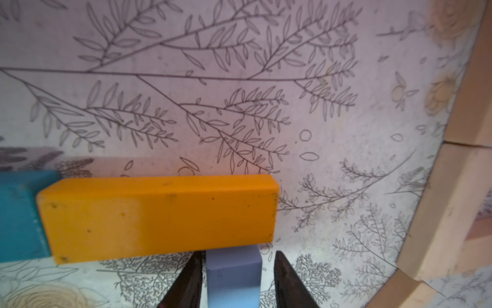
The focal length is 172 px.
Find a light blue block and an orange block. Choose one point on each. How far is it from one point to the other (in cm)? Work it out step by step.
Light blue block: pixel (232, 277), depth ≈ 7.7 cm
Orange block: pixel (159, 215), depth ≈ 6.8 cm
Difference across the image ≈ 4.0 cm
Depth difference = 7.7 − 6.8 = 0.9 cm
Distance = √(difference across the image² + depth difference²) = √(4.0² + 0.9²) = 4.1 cm
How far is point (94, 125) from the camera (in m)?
0.07
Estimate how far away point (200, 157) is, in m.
0.08
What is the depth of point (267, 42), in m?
0.07
